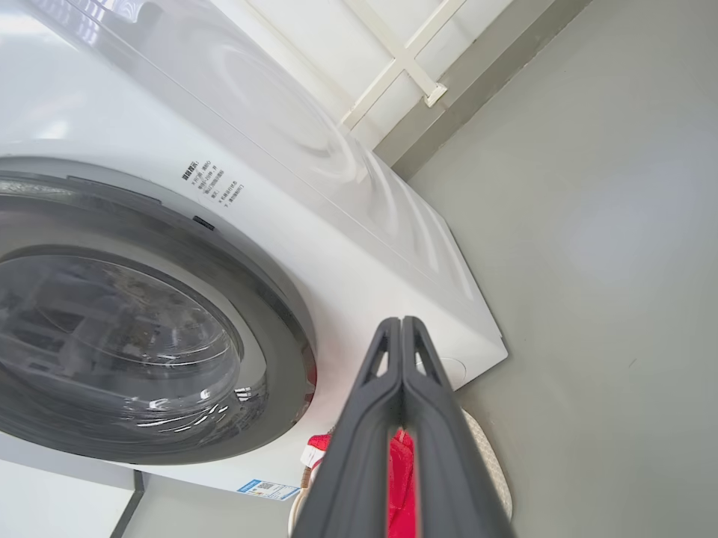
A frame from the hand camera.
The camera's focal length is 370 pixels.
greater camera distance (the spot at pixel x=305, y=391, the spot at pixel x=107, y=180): The spot at pixel x=305, y=391.
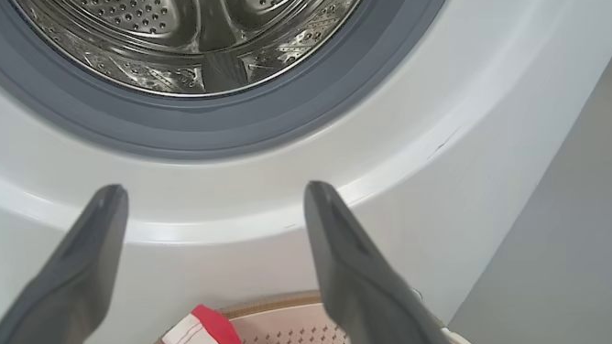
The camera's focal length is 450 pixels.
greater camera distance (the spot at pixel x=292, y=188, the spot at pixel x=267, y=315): The spot at pixel x=267, y=315.
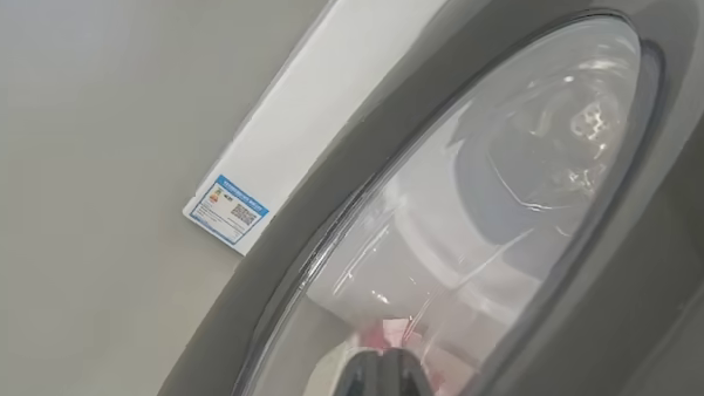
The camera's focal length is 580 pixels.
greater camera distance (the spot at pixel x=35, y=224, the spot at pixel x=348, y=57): The spot at pixel x=35, y=224.
